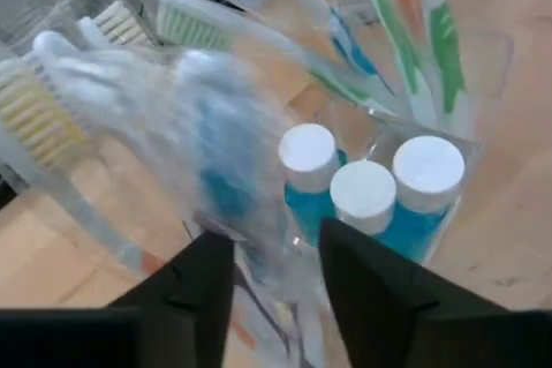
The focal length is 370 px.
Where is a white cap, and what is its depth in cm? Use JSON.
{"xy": [364, 185], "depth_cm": 12.9}
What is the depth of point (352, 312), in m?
0.082
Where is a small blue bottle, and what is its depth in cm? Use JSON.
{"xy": [310, 155], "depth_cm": 13.9}
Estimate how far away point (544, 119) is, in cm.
21.6
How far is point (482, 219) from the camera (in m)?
0.200
